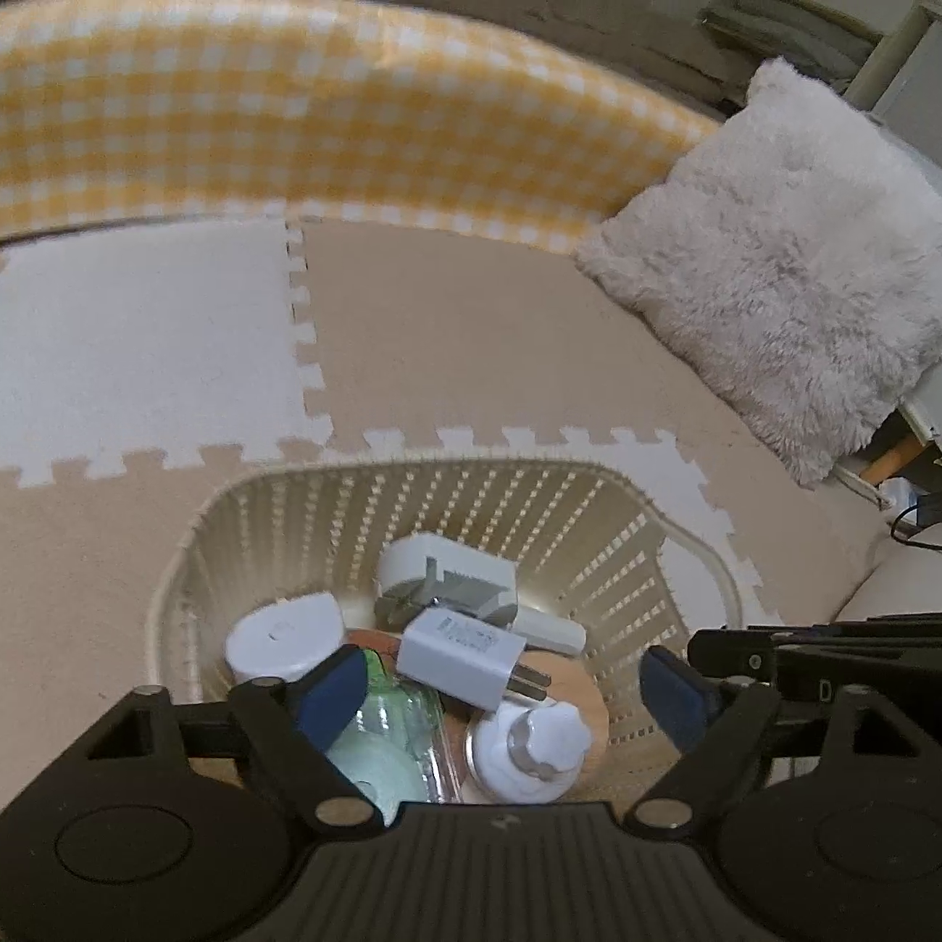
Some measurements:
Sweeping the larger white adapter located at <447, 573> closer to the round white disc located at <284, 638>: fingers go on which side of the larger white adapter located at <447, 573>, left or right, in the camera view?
right
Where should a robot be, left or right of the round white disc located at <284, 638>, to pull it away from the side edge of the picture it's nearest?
right
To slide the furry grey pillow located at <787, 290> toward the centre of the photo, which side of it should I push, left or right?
right
